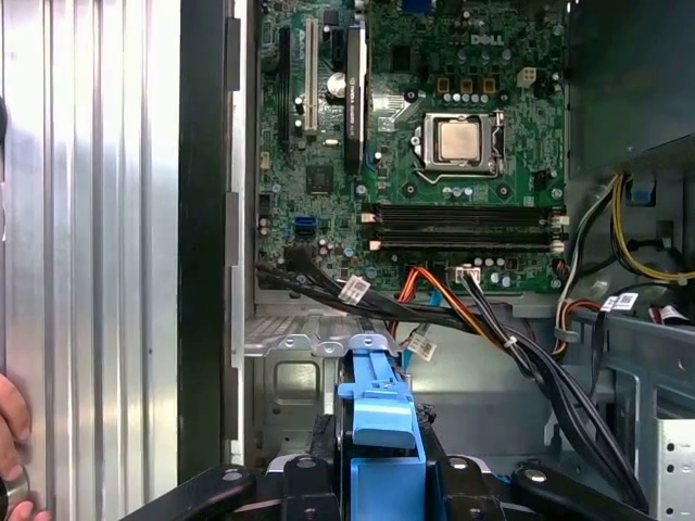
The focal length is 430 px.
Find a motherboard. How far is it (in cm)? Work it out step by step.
Location: (411, 122)
Edge pixels: (260, 146), (564, 146)
Size in pixels = 564 - 260 = 304 px
Actual size ~ 24.3 cm
Distance from the camera = focal length * actual size / size in pixels = 430 * 24.3 / 304 = 34.4 cm
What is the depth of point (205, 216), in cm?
17.9
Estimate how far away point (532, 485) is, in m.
0.102
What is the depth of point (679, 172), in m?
0.328
